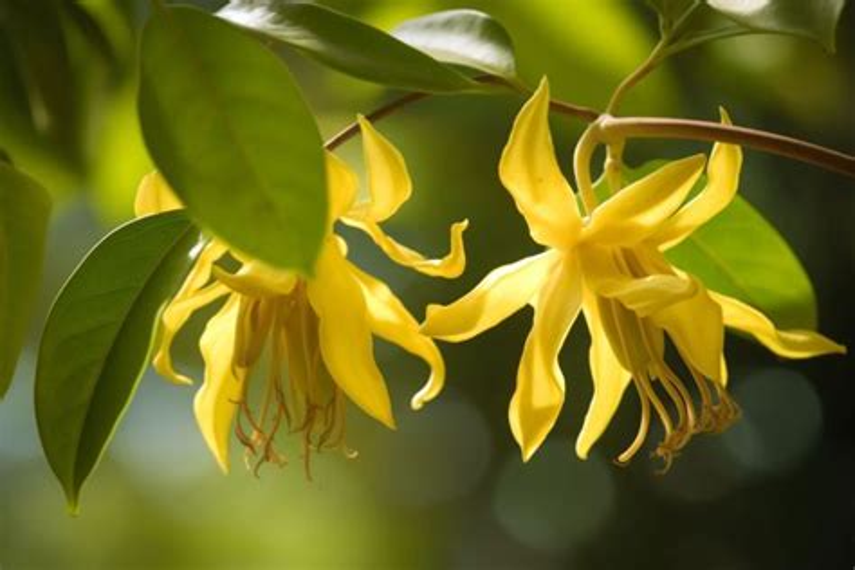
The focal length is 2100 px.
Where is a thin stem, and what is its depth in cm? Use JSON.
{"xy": [635, 76], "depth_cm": 45.6}
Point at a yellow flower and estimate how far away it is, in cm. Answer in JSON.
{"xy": [614, 294], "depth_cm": 42.5}
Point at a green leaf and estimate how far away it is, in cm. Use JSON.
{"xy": [105, 338], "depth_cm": 41.1}
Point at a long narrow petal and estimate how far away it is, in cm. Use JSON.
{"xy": [543, 359], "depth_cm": 43.7}
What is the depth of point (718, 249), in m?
0.504
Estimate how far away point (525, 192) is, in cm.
41.4
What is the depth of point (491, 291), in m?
0.436
